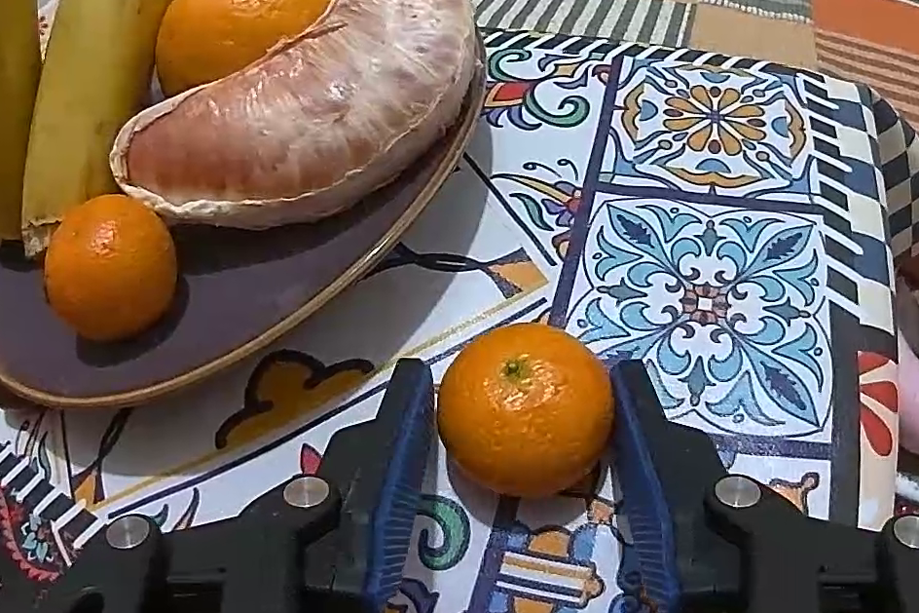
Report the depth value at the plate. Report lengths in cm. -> Estimated at 12.2 cm.
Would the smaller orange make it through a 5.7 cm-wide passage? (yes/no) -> yes
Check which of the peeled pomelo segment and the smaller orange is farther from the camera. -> The peeled pomelo segment is further.
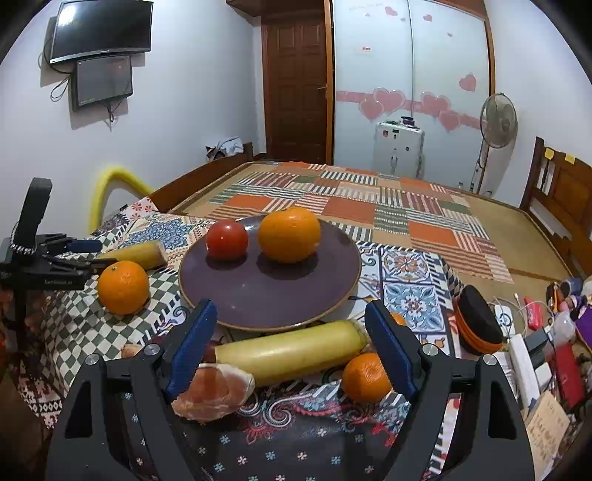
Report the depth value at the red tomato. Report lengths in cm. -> Estimated at 24.1 cm.
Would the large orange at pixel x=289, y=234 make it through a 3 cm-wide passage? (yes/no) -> no
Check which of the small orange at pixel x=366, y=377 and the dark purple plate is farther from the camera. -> The dark purple plate is further.
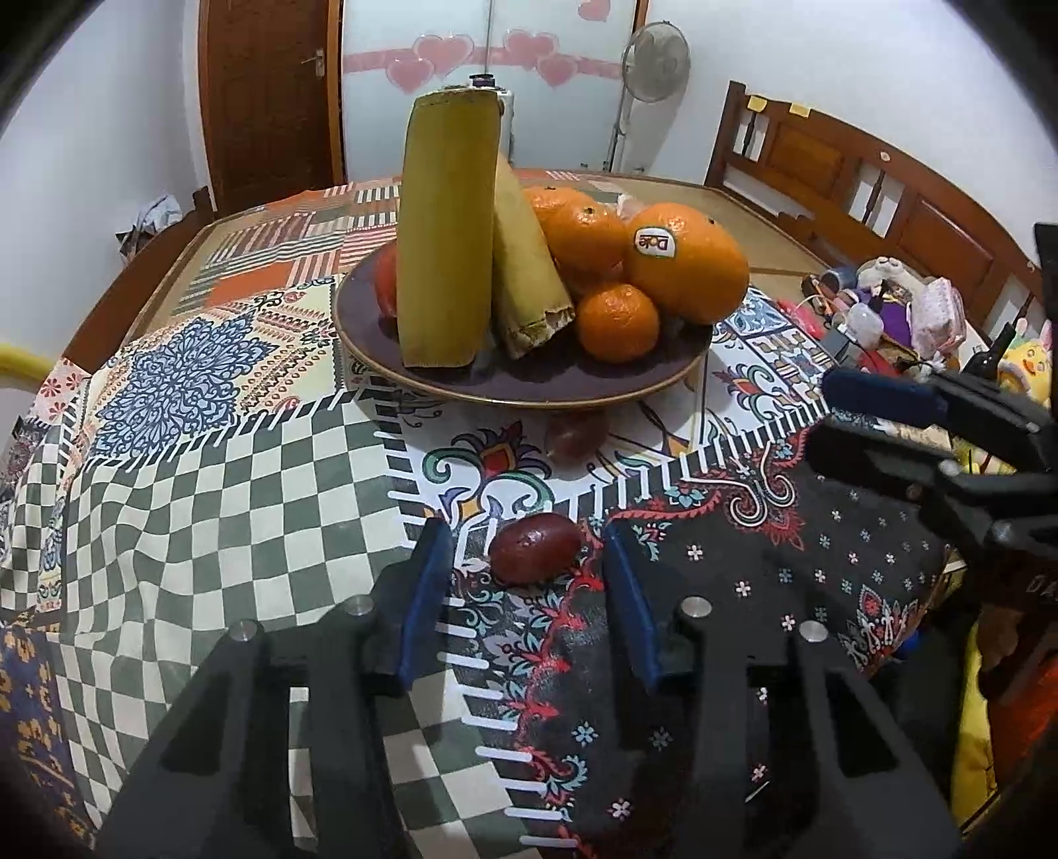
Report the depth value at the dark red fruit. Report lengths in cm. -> Estimated at 11.3 cm.
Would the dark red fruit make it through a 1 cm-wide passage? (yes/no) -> no
